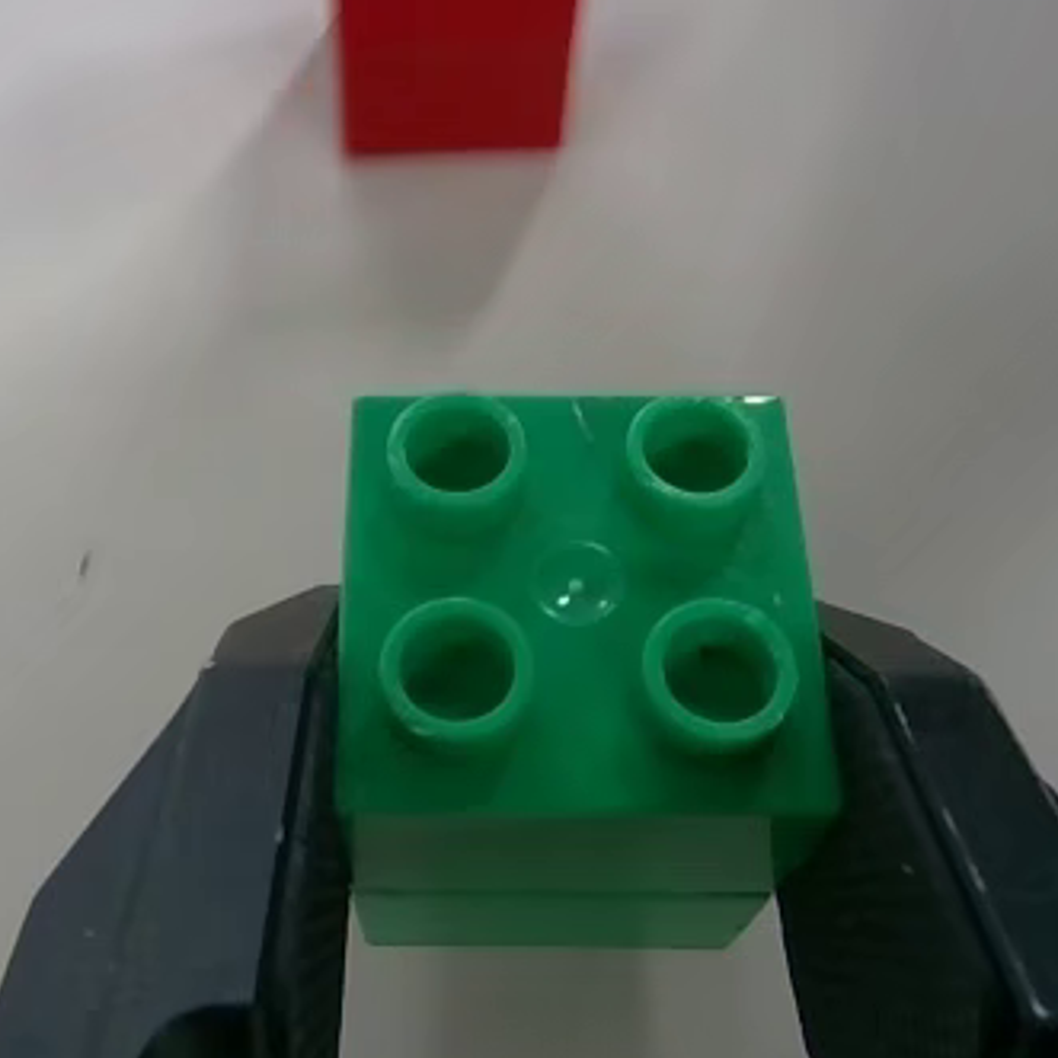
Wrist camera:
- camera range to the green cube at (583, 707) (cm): 8.0
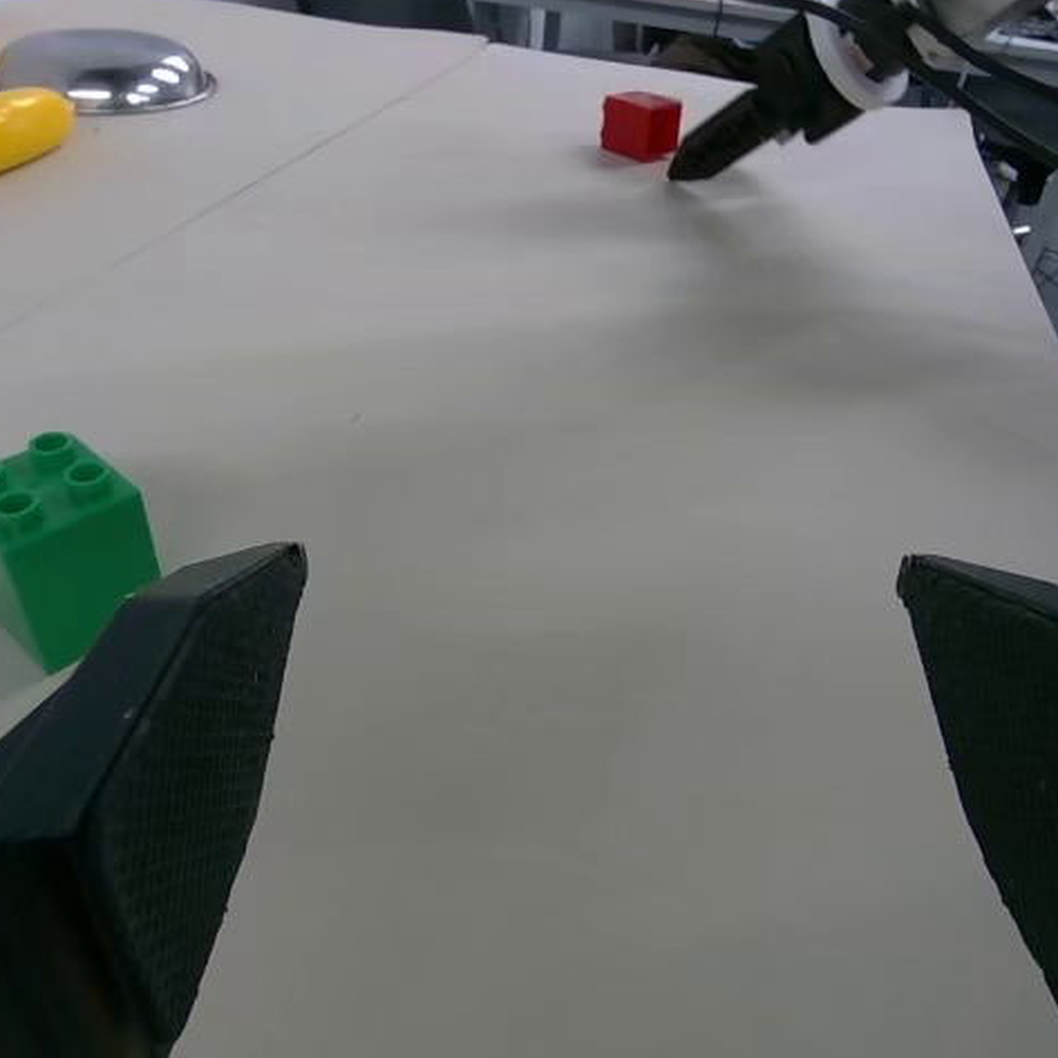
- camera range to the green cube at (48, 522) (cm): 19.1
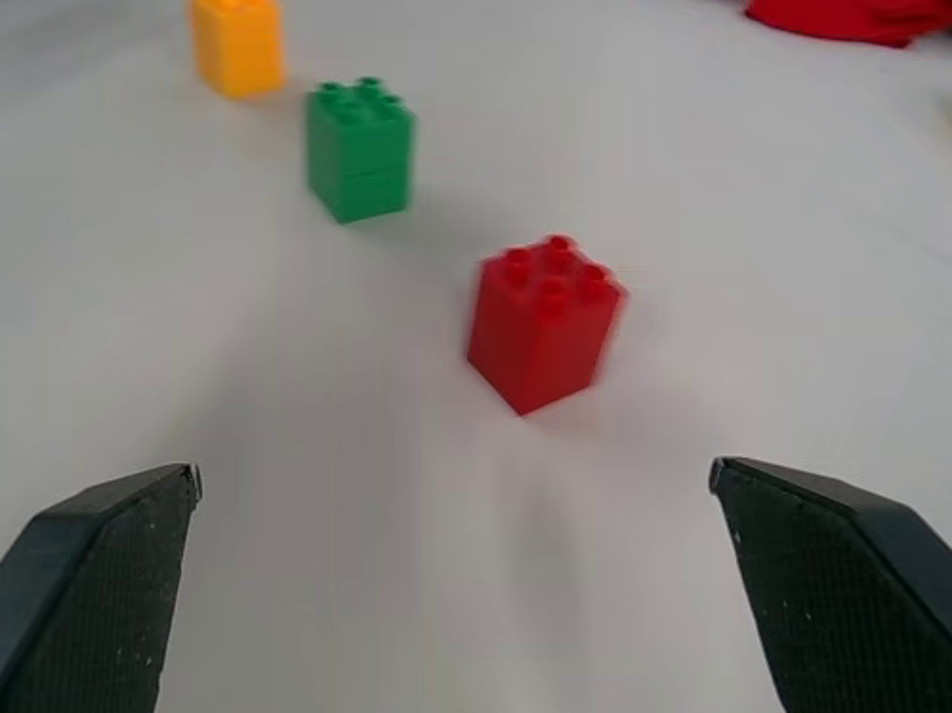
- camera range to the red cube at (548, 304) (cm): 20.3
